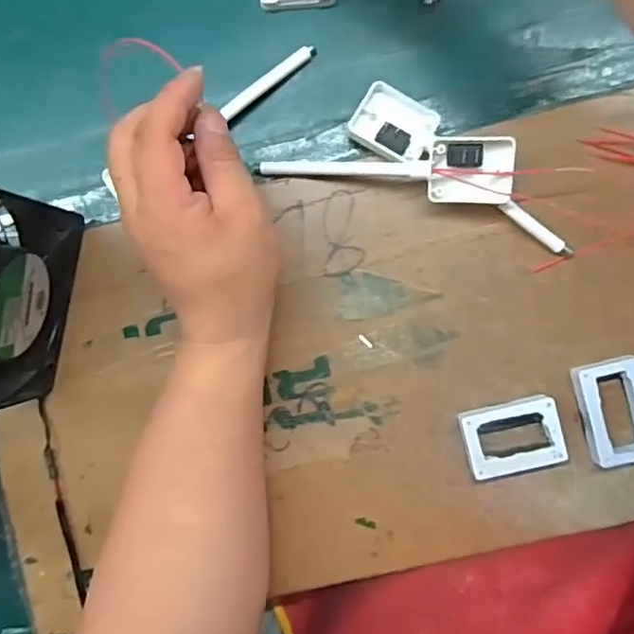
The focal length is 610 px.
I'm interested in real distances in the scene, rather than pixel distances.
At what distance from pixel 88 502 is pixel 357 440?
182mm

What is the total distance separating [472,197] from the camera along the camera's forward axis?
360 millimetres

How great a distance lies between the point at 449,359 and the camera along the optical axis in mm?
384

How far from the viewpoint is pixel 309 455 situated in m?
0.390

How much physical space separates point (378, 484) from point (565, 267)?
17.8 cm

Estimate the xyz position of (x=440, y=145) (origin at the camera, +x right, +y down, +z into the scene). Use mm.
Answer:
(72, -100, 355)

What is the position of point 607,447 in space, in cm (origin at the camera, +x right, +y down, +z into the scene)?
(17.3, 7.8, 36.4)

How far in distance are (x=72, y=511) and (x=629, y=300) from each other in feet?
1.265

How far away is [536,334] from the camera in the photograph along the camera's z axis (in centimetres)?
37.5

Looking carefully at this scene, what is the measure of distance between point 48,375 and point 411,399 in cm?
23.4

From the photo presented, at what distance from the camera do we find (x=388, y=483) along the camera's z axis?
389 millimetres

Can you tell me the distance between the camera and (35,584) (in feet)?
1.306

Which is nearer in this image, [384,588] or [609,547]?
[609,547]

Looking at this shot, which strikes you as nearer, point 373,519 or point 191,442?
point 191,442

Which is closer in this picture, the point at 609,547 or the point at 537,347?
the point at 609,547

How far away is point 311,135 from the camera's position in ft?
1.276

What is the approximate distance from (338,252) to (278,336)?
0.218ft

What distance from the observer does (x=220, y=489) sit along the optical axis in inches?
13.15

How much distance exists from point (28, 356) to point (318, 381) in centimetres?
17.7

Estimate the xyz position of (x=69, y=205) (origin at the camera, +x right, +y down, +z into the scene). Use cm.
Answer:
(-16.2, -7.3, 39.6)

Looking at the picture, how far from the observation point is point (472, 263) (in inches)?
14.96
